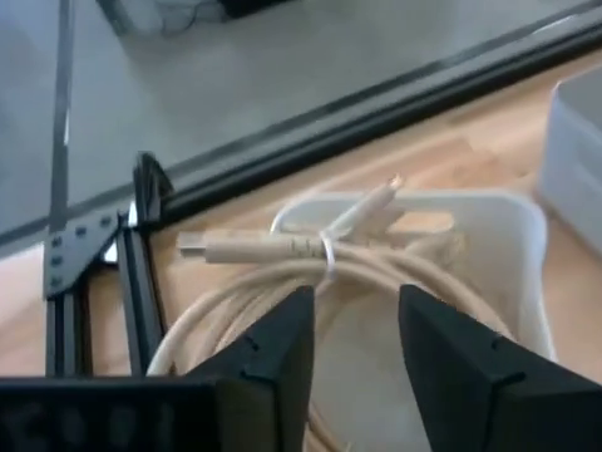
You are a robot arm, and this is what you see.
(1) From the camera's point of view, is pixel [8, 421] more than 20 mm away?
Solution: Yep.
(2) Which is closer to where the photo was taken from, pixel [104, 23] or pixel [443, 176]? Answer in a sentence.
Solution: That would be pixel [443, 176].
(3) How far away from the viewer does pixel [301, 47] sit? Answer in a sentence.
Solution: Its depth is about 2074 mm.
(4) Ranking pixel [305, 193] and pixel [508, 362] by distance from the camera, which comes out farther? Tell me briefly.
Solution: Pixel [305, 193], by depth.
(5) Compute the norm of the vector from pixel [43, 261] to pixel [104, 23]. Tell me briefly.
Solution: Estimated: 2838 mm.
